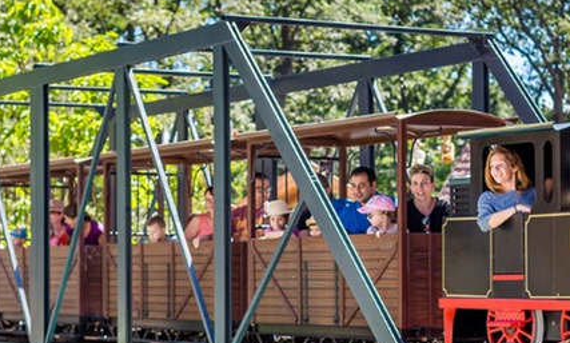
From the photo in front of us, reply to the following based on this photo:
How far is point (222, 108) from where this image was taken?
14196mm

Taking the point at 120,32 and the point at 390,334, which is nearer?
the point at 390,334

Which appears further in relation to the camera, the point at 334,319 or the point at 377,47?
the point at 377,47

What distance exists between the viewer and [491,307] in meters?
12.3

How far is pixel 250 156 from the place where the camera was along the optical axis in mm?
14516

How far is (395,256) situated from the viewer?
12.9 metres

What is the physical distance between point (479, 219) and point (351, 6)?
2522cm

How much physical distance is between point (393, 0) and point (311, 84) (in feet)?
73.2

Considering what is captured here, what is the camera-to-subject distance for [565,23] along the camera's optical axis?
36288 mm

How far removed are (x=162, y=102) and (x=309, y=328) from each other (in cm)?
808

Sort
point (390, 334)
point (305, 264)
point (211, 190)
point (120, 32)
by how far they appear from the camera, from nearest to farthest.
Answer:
point (390, 334)
point (305, 264)
point (211, 190)
point (120, 32)

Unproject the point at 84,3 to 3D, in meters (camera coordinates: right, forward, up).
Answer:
(-5.35, 37.84, 4.50)

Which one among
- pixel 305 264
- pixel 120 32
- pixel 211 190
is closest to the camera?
pixel 305 264

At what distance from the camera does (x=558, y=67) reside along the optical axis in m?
37.0

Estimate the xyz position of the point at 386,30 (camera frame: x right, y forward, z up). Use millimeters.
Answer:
(999, 13728, 1392)

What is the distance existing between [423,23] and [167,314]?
24.6 meters

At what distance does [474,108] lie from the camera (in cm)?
1534

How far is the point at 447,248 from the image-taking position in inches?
501

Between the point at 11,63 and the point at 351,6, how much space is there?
590 inches

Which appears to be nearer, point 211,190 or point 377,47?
point 211,190

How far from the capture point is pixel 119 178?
1561cm

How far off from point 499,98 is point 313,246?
105 feet

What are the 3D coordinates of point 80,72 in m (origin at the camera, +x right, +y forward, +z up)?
(-2.41, 16.66, 1.16)
